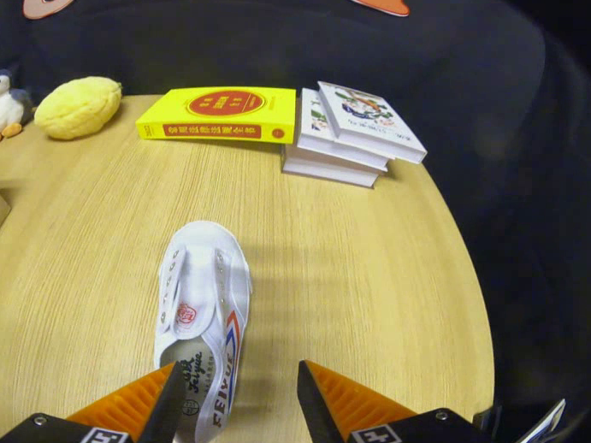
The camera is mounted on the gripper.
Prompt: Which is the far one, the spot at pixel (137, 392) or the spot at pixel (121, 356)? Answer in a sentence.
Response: As for the spot at pixel (137, 392) and the spot at pixel (121, 356), the farther away is the spot at pixel (121, 356).

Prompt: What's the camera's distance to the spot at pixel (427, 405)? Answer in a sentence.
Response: The distance from the camera to the spot at pixel (427, 405) is 22.0 cm.

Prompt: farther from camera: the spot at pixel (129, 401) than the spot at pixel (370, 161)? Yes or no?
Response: No.

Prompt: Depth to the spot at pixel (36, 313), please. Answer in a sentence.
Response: Judging by eye, the spot at pixel (36, 313) is 17.8 cm from the camera.

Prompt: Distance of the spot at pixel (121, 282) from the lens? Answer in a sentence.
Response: Judging by eye, the spot at pixel (121, 282) is 24.0 cm from the camera.

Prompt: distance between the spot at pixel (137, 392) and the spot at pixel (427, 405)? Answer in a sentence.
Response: Measured in 3D, the distance from the spot at pixel (137, 392) to the spot at pixel (427, 405) is 29.7 cm.

